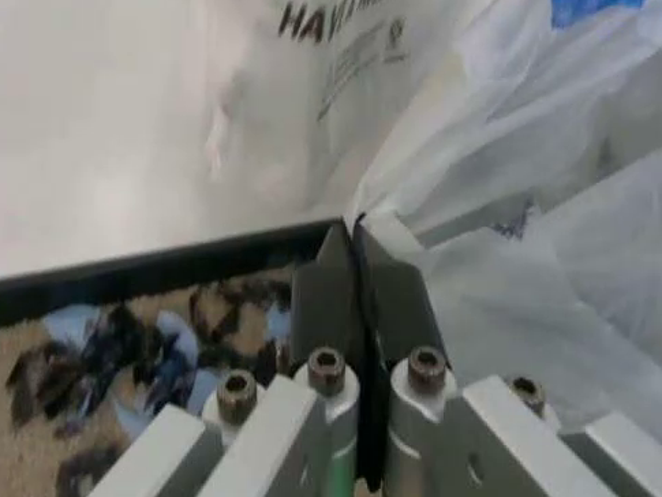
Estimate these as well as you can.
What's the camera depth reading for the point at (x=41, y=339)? 42.9 cm
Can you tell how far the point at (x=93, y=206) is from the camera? 40.1 cm
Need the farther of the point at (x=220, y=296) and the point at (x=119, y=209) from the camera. the point at (x=220, y=296)
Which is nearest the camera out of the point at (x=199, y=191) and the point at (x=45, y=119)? the point at (x=45, y=119)
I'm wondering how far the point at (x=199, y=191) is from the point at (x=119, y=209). 7.7 cm
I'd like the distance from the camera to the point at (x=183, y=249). 47.8 cm
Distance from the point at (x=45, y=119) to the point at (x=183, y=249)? 17.0 cm
